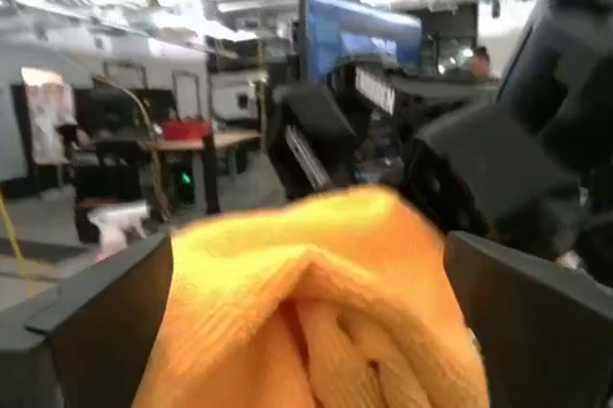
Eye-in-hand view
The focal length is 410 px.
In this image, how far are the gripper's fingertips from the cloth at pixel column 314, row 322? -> roughly 2 centimetres
